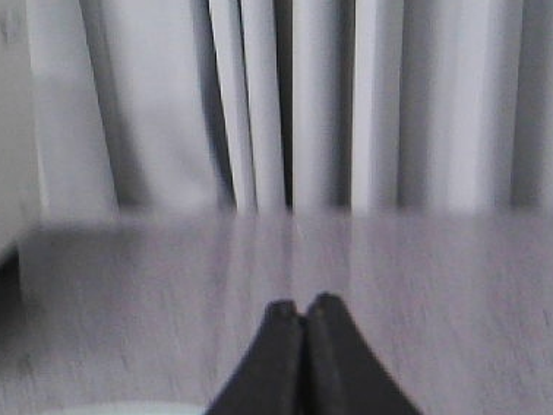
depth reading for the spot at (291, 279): 20.5 inches
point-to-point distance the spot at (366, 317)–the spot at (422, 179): 12.1 inches
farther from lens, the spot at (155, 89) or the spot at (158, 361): The spot at (155, 89)
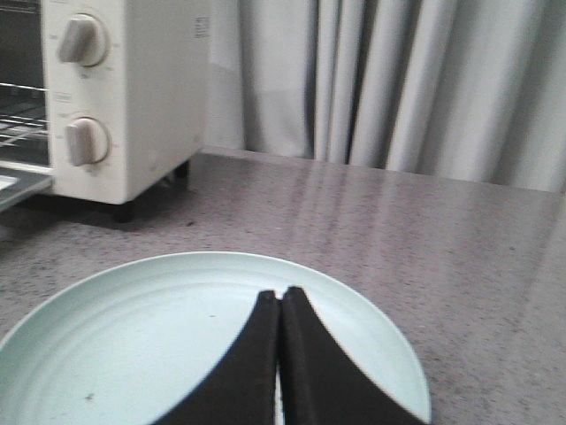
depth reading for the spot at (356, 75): 25.4 inches
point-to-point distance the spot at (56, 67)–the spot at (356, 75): 17.1 inches
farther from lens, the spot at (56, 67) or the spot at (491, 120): The spot at (491, 120)
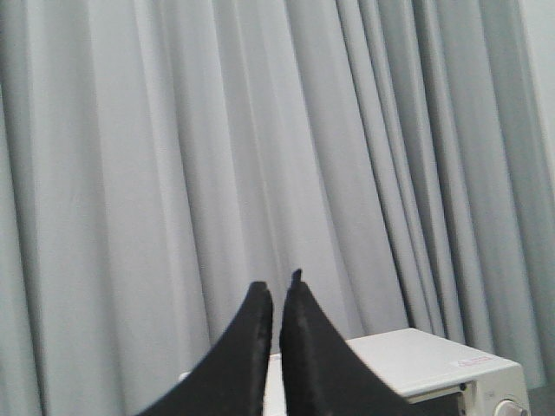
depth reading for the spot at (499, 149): 37.1 inches
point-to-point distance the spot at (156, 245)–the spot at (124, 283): 3.1 inches
